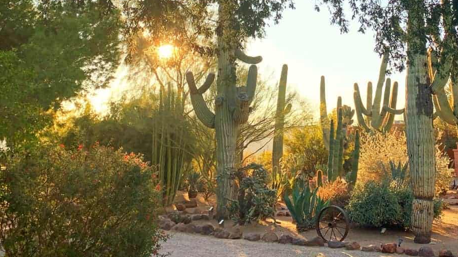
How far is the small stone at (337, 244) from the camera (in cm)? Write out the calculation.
Endpoints: (327, 244), (345, 244)
Actual size ≈ 31.1 cm
Apparent size = 345 - 327 = 18 px
Focal length ≈ 570 px
Depth = focal length · actual size / apparent size = 570 · 31.1 / 18 = 984.8 cm
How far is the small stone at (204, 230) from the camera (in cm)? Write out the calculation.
Endpoints: (197, 229), (214, 229)
Actual size ≈ 35.6 cm
Apparent size = 214 - 197 = 17 px
Depth = focal length · actual size / apparent size = 570 · 35.6 / 17 = 1193.6 cm
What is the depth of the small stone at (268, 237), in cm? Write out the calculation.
Endpoints: (261, 236), (278, 237)
Actual size ≈ 32.0 cm
Apparent size = √((278 - 261)² + (237 - 236)²) = 17 px
Depth = focal length · actual size / apparent size = 570 · 32.0 / 17 = 1072.9 cm
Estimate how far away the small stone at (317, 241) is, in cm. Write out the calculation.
Endpoints: (307, 241), (325, 241)
Actual size ≈ 31.4 cm
Apparent size = 325 - 307 = 18 px
Depth = focal length · actual size / apparent size = 570 · 31.4 / 18 = 994.3 cm
